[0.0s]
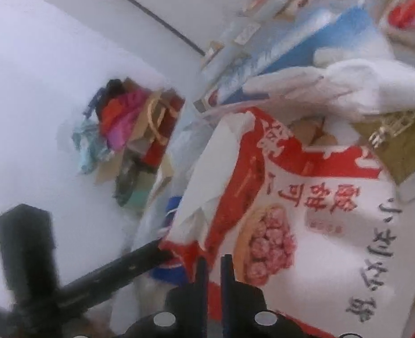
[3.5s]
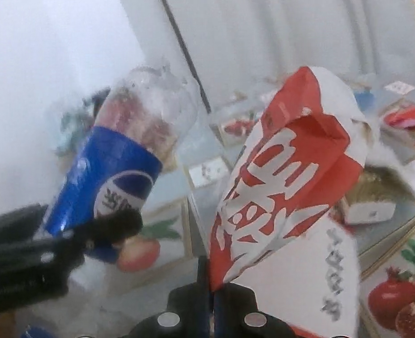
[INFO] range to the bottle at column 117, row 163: 6.6 inches
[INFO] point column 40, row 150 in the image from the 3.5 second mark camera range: 41.8 inches
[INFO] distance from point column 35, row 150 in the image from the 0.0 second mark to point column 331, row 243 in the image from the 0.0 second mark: 46.8 inches
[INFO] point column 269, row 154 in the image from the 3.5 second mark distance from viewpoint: 3.4 inches
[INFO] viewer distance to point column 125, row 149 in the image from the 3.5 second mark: 6.7 inches
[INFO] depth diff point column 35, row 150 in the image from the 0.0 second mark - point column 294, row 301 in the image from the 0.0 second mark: 33.5 inches
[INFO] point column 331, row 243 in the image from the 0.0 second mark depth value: 6.4 inches
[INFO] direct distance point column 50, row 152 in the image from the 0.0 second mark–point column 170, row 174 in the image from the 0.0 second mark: 36.3 inches
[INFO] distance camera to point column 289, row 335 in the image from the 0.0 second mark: 2.6 inches
